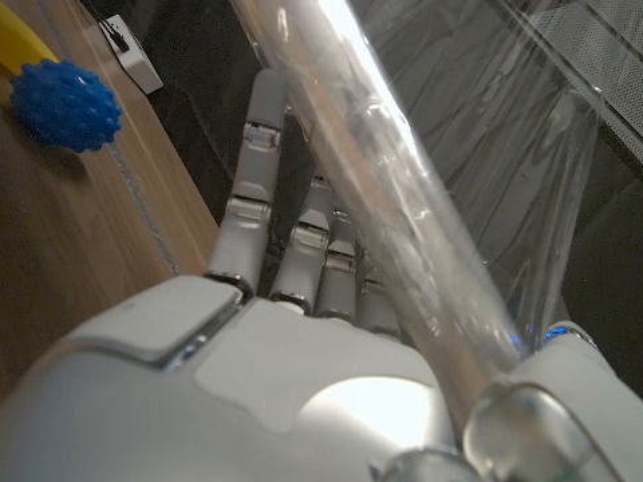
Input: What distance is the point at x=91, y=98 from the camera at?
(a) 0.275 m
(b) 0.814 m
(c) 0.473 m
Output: a
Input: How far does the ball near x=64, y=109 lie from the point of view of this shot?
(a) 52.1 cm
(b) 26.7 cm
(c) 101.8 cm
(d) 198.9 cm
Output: b
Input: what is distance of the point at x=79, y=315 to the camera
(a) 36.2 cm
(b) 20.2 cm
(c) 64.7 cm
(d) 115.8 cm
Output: b
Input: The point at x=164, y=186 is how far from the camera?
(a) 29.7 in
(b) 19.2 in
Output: b
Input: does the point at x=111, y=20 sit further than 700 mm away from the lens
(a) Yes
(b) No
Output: a
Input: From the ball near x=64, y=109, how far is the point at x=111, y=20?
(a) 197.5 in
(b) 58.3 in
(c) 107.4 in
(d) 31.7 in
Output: d
